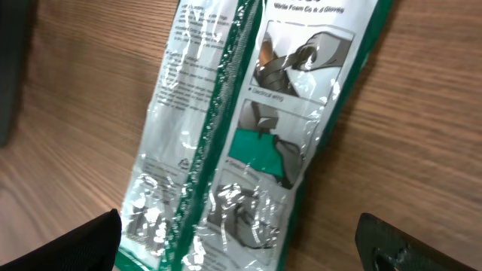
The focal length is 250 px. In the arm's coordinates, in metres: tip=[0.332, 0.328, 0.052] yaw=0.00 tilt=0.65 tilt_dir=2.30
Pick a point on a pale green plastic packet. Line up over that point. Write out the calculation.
Pale green plastic packet: pixel (266, 130)
Where the gripper would land: (274, 201)
Gap right in the picture ≈ -0.006 m
Gap up in the picture ≈ 0.039 m
Picture right, in the arm's axes = (cos(yaw), sin(yaw)) = (cos(0.00), sin(0.00)) = (1.000, 0.000)
Picture up, in the arm's axes = (-sin(yaw), cos(yaw)) = (0.000, 1.000)
Move = gap right · picture right + gap up · picture up = -0.006 · (1.000, 0.000) + 0.039 · (0.000, 1.000) = (-0.006, 0.039) m
Target = tip + move = (0.332, 0.328) + (-0.006, 0.039) = (0.326, 0.367) m
Distance to move = √((-0.006)² + 0.039²) = 0.039 m
Lined up before the move (within 0.02 m)? 0.039 ≥ 0.02, so no
